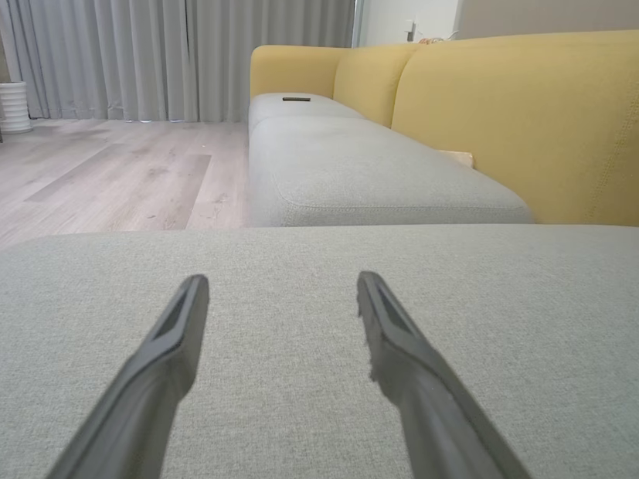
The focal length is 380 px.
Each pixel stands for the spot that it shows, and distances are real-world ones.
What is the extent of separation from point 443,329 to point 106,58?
399.5 centimetres

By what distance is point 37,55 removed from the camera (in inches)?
123.25

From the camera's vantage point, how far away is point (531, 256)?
46.2 cm

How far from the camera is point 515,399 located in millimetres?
265

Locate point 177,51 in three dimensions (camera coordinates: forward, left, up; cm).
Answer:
(337.6, 130.6, 173.7)

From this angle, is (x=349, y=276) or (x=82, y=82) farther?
(x=82, y=82)

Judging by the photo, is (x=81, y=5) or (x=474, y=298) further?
(x=81, y=5)

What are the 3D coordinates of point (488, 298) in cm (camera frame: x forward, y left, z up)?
(36.7, -15.8, -5.6)

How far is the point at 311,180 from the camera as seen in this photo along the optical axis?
793 millimetres

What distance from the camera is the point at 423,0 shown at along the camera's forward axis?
216.6cm

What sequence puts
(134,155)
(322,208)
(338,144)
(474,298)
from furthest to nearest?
(134,155)
(338,144)
(322,208)
(474,298)

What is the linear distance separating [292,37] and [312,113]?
2295 millimetres

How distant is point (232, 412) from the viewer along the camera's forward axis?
9.10 inches

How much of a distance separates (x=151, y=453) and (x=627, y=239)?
688mm

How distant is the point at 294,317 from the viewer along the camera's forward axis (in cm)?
31.9

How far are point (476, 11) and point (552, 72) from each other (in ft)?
3.36

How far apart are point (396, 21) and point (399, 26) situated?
0.277ft

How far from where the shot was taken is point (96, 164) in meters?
2.05

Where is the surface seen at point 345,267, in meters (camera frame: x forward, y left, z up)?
(0.400, -0.027, -0.030)

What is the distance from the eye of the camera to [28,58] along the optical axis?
3.11 meters

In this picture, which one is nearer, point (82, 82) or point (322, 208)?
point (322, 208)

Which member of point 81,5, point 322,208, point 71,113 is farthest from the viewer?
point 71,113

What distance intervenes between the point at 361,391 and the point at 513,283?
226 mm
